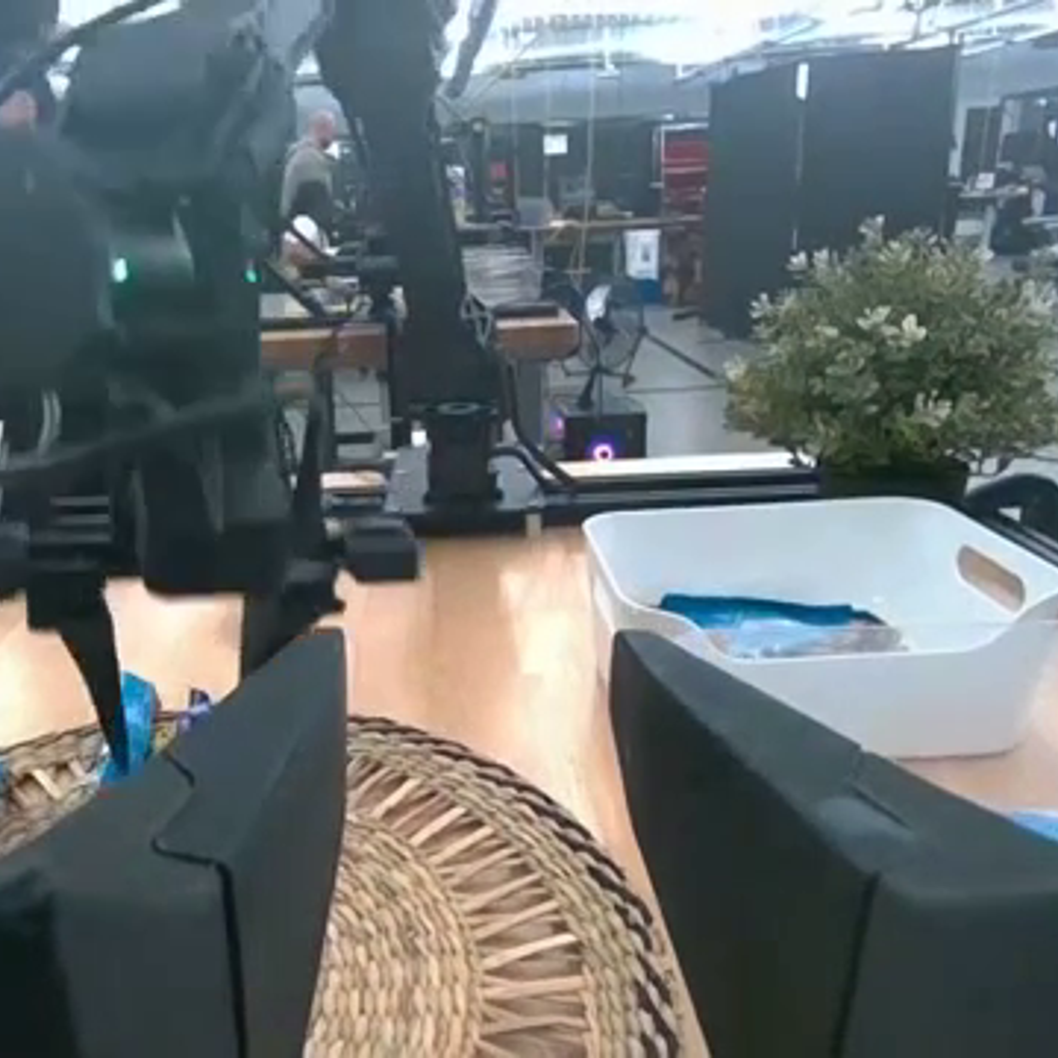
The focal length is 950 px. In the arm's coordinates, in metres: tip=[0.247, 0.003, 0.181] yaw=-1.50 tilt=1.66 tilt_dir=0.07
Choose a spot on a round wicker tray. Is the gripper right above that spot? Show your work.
Round wicker tray: at (492, 936)
Where the gripper would land: below the picture
Error right in the picture ≈ 0.012 m
Error up in the picture ≈ 0.183 m
Picture right, in the arm's axes = (cos(yaw), sin(yaw)) = (cos(-1.50), sin(-1.50)) = (0.071, -0.997)
Picture up, in the arm's axes = (-sin(yaw), cos(yaw)) = (0.997, 0.071)
Move = error right × picture right + error up × picture up = 0.012 × (0.071, -0.997) + 0.183 × (0.997, 0.071) = (0.183, 0.001) m
New position = tip + move = (0.247, 0.003) + (0.183, 0.001) = (0.430, 0.004) m
Length of the move = √(0.183² + 0.001²) = 0.183 m
Lined up (within 0.02 m)? 0.183 ≥ 0.02, so no
